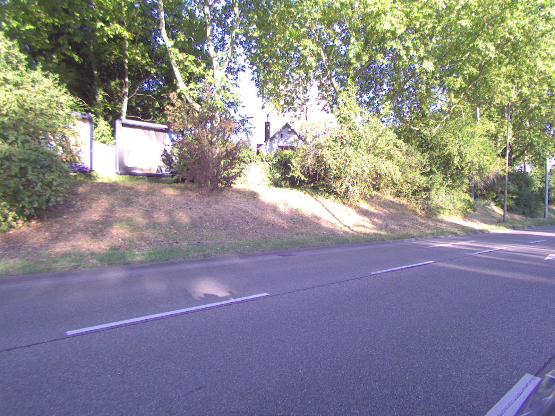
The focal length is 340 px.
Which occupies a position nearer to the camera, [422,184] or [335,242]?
[335,242]

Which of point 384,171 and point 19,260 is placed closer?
point 19,260

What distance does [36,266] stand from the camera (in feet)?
24.5

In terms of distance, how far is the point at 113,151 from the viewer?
1858 cm

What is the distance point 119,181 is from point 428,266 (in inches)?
584

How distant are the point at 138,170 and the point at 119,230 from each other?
29.0ft

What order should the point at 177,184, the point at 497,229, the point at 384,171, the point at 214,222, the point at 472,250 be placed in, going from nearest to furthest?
the point at 472,250 < the point at 214,222 < the point at 177,184 < the point at 384,171 < the point at 497,229

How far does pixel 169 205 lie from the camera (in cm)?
1392

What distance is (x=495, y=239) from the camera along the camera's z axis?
16.3 meters

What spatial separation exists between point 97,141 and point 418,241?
16553mm

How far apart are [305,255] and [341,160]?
9.10 m

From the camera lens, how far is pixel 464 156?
80.3 feet

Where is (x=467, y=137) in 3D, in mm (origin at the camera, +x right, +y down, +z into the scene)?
(14528, -5199, 26156)

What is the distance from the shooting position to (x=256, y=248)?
10784mm

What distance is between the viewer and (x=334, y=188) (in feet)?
71.1

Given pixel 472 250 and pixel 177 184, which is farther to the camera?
pixel 177 184

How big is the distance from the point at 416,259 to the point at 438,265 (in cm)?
92

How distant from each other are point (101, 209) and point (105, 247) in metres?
2.95

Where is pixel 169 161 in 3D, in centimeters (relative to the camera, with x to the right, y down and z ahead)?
(-638, -267, 2035)

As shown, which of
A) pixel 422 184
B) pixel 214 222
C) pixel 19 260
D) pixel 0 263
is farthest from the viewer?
pixel 422 184

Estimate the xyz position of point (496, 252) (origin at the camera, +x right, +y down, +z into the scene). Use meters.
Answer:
(7.26, 1.42, 11.39)

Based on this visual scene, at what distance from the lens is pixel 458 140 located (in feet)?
89.6

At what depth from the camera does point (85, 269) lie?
7533mm
